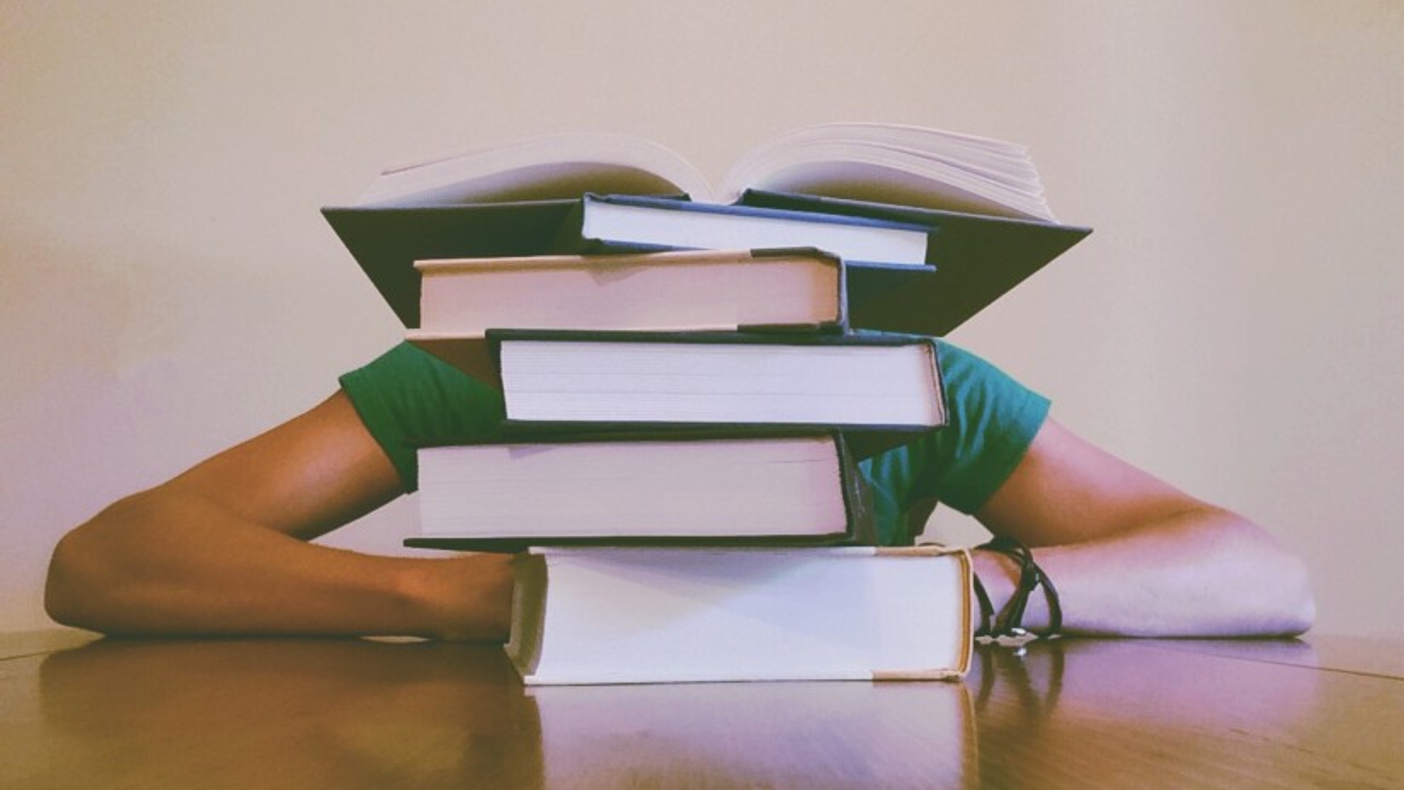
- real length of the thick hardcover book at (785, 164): 31.6 cm.
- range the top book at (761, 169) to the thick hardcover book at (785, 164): 1.0 cm.
